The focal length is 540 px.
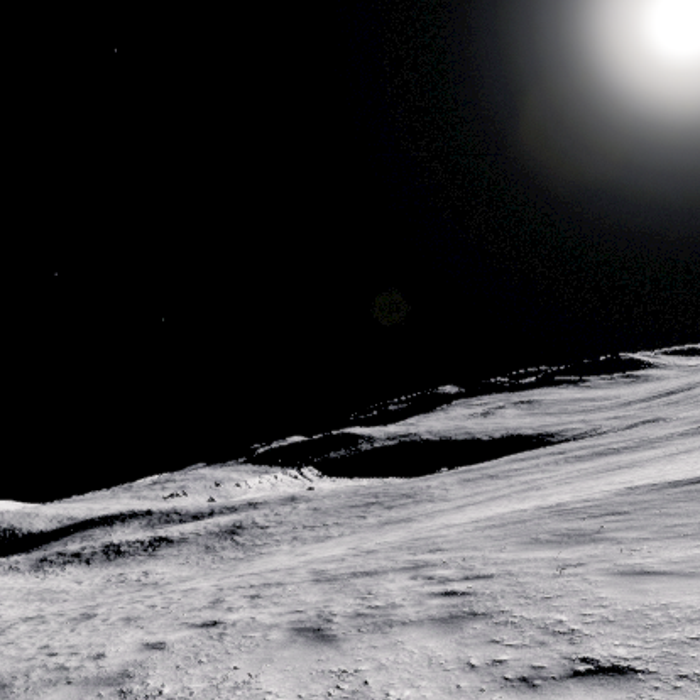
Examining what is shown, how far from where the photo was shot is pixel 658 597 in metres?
5.52

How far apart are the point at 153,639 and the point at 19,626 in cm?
793

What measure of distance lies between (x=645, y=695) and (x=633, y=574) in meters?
3.50

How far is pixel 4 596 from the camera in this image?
120 feet

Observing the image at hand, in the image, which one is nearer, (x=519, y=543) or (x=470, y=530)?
(x=519, y=543)

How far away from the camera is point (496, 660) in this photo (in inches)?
185

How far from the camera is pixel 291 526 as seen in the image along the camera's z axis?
52.7m

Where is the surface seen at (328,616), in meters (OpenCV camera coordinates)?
(-0.31, 3.69, 7.12)

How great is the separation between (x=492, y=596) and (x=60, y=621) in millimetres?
10749

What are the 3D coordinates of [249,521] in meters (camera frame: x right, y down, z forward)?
(-12.00, 20.68, 61.53)

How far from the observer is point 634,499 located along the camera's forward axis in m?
13.9

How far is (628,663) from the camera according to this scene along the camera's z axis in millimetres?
4170

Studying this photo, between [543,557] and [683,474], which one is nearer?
[543,557]

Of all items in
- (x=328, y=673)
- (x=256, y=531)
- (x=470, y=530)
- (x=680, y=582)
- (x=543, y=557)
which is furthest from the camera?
(x=256, y=531)

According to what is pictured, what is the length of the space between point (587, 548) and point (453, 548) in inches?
133

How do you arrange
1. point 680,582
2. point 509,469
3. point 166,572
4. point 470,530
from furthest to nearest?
point 509,469 → point 166,572 → point 470,530 → point 680,582

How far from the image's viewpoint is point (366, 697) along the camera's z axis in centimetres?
435

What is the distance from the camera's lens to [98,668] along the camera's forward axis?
640 centimetres

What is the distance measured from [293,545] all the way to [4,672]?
34.4 m

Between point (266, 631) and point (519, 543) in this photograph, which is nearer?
point (266, 631)

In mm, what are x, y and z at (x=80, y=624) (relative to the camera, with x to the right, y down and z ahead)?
(-5719, 5885, 10635)

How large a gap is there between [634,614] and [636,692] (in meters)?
1.65

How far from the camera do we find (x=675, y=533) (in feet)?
29.8
